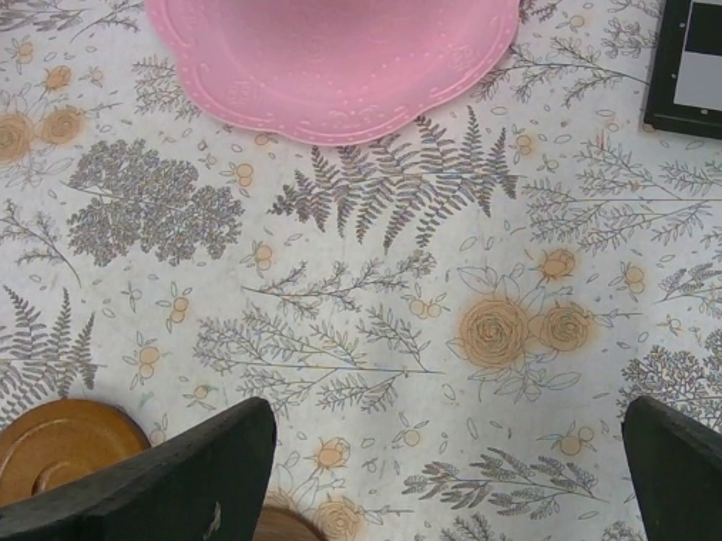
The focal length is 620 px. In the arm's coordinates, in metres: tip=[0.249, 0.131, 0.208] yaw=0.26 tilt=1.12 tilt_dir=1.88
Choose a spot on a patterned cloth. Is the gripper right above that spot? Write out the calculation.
Patterned cloth: pixel (452, 282)
Going straight down, the gripper lands at: (491, 453)
Error right in the image ≈ -0.023 m
Error up in the image ≈ 0.101 m
Image right, in the arm's axes = (cos(yaw), sin(yaw)) = (cos(0.26), sin(0.26)) = (0.966, 0.257)
Image up, in the arm's axes = (-sin(yaw), cos(yaw)) = (-0.257, 0.966)
Move = error right * image right + error up * image up = -0.023 * (0.966, 0.257) + 0.101 * (-0.257, 0.966) = (-0.048, 0.092) m
New position = tip + move = (0.249, 0.131) + (-0.048, 0.092) = (0.201, 0.223) m
Distance to move = sqrt((-0.048)^2 + 0.092^2) = 0.104 m
Lined up (within 0.02 m)? 0.104 >= 0.02, so no
